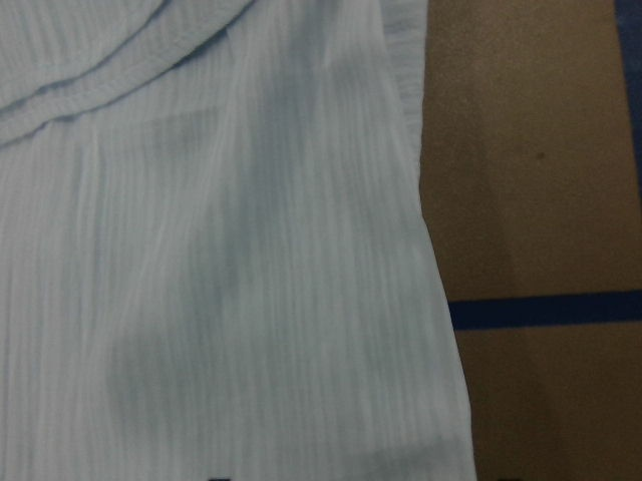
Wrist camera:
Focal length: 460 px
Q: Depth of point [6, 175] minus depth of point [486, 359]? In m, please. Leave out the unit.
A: 0.038
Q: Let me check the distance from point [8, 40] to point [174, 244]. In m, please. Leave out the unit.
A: 0.120
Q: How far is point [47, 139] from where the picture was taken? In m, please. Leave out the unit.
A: 0.190
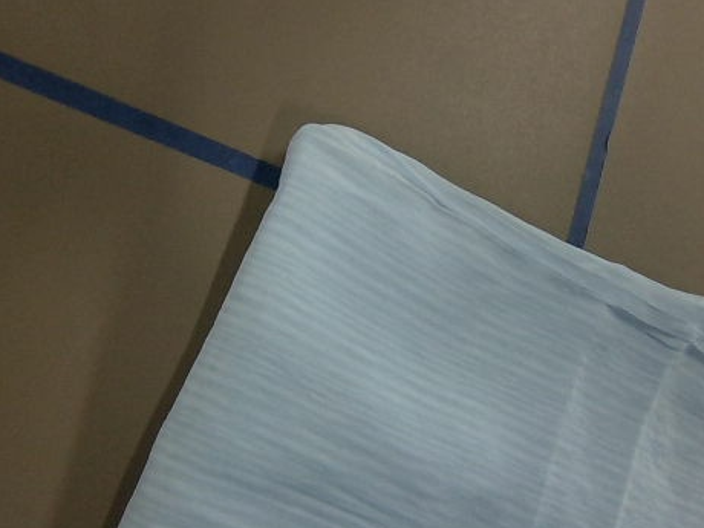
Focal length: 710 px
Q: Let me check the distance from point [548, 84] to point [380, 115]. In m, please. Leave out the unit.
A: 0.090
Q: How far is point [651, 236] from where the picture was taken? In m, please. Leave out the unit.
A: 0.354
